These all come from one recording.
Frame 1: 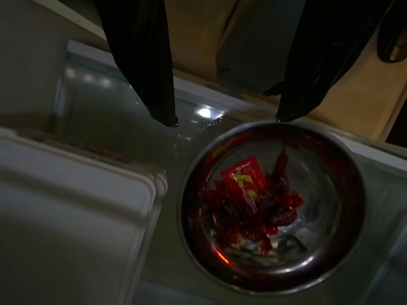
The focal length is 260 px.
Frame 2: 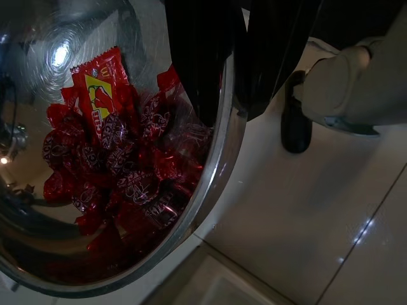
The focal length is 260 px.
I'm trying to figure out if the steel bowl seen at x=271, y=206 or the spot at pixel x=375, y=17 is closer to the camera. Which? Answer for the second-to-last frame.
The spot at pixel x=375, y=17
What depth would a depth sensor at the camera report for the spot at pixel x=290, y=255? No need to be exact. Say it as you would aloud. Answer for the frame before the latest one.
Thirty-seven centimetres
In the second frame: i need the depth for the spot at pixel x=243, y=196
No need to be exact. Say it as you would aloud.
Sixty-eight centimetres
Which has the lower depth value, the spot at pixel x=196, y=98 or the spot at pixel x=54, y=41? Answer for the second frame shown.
The spot at pixel x=196, y=98
